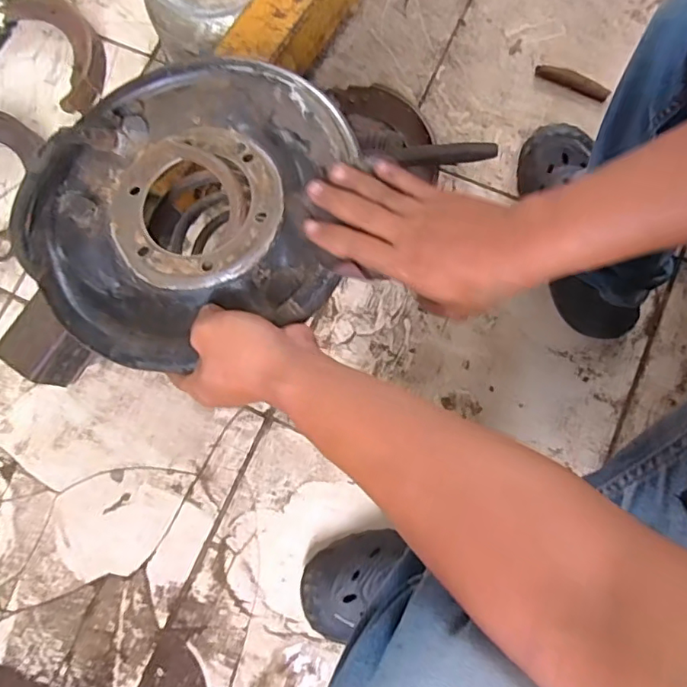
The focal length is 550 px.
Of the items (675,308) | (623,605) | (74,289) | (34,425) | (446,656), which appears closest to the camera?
(623,605)

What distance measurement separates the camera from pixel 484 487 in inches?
10.23

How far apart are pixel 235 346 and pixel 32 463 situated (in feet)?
1.715

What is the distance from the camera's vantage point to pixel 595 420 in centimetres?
66.8

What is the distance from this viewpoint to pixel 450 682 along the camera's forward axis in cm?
23.4

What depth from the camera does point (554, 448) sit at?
2.193 ft

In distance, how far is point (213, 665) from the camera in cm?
68.1

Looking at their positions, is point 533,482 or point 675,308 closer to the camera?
point 533,482

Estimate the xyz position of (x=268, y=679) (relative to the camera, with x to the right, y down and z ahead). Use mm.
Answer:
(-86, 392, 668)

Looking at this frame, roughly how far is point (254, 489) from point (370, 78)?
59.5cm

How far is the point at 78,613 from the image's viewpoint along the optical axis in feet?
2.312

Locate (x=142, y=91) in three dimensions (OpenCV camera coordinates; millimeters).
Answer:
(-174, -219, 477)

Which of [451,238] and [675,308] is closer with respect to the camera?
[451,238]

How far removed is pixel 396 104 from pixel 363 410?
561 millimetres

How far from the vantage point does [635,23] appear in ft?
2.466

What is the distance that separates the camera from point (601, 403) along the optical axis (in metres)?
0.671

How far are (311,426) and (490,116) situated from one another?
1.988 feet

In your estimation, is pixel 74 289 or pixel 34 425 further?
pixel 34 425

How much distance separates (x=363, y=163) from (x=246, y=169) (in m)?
0.100

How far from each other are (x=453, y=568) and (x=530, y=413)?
45.6cm

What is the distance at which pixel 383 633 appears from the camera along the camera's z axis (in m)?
0.287

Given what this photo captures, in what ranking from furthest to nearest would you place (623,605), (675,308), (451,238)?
(675,308) → (451,238) → (623,605)

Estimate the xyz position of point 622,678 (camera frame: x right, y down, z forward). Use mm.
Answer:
(102, 121, 200)
